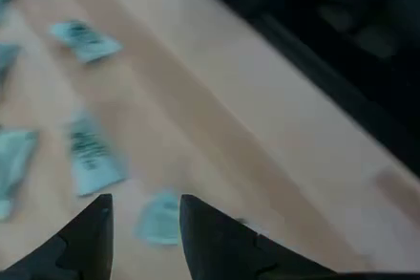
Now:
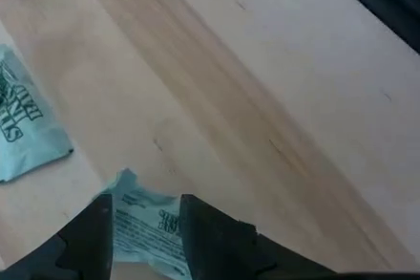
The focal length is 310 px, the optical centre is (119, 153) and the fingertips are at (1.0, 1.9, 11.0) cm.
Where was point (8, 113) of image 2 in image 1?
[85, 152]
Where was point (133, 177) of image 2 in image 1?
[167, 192]
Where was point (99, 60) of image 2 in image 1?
[140, 117]
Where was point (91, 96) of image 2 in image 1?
[136, 140]
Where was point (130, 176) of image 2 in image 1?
[165, 191]
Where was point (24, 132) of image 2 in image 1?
[97, 164]
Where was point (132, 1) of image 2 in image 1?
[157, 75]
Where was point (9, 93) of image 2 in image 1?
[87, 140]
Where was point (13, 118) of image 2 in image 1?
[90, 155]
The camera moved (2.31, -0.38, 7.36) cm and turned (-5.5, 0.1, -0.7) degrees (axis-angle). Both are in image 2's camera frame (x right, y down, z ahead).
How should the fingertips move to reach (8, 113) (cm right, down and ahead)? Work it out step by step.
In image 1: (85, 152)
Lens distortion: small
Corrected for the turn = (85, 152) rotated by (5.5, -0.1, 0.7) degrees = (84, 122)
Parallax in x = 84 − 8 = 76 px
Pixels from centre = 84 − 119 = -35 px
Depth = (focal length × move right − pixels from centre × move ahead) / parallax = (310 × 2.31 − (-35) × 7.36) / 76 = (716.1 − (-257.6)) / 76 = 973.7 / 76 = 12.8 cm
Right of the camera = (x − centre x) × depth / focal length = (8 − 119) × 12.8 / 310 = -4.6 cm
Down from the camera = (y − centre y) × depth / focal length = (113 − 153) × 12.8 / 310 = -1.7 cm
Offset = (right, down, depth) − fingertips = (-4.6, -1.7, 12.8) − (1.0, 1.9, 11.0) = (-5.6, -3.6, 1.8) cm
Would the fingertips close on that exact spot? no
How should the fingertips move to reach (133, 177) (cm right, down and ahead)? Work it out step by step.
In image 1: (167, 192)
Lens distortion: small
Corrected for the turn = (167, 192) rotated by (5.5, -0.1, 0.7) degrees = (166, 163)
Parallax in x = 166 − 133 = 33 px
Pixels from centre = 166 − 119 = 47 px
Depth = (focal length × move right − pixels from centre × move ahead) / parallax = (310 × 2.31 − 47 × 7.36) / 33 = (716.1 − 345.92) / 33 = 370.18 / 33 = 11.2 cm
Right of the camera = (x − centre x) × depth / focal length = (133 − 119) × 11.2 / 310 = 0.5 cm
Down from the camera = (y − centre y) × depth / focal length = (177 − 153) × 11.2 / 310 = 0.9 cm
Offset = (right, down, depth) − fingertips = (0.5, 0.9, 11.2) − (1.0, 1.9, 11.0) = (-0.5, -1.0, 0.2) cm
Would the fingertips close on that exact spot? maybe
